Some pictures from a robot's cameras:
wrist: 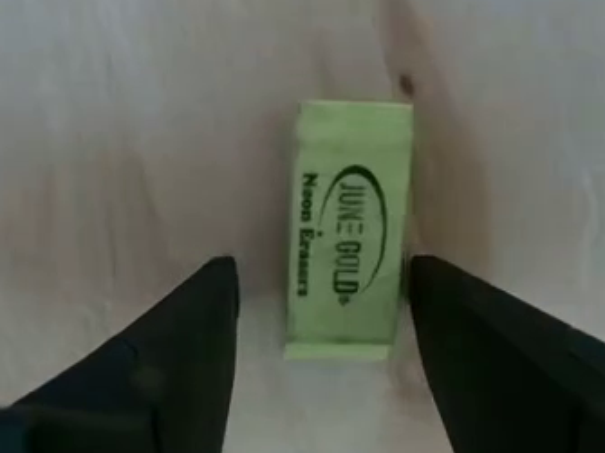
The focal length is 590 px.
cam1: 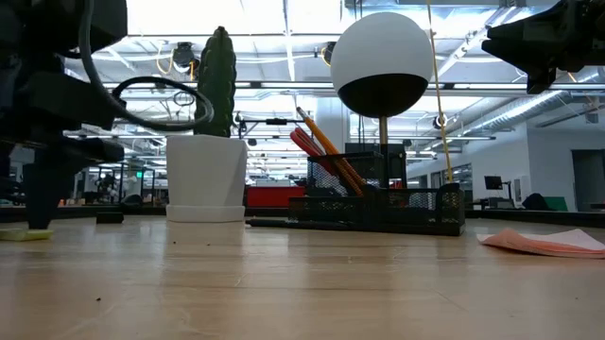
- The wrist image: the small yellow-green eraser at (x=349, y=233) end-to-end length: 4.4 centimeters
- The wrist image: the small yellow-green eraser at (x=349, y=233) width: 1.9 centimeters
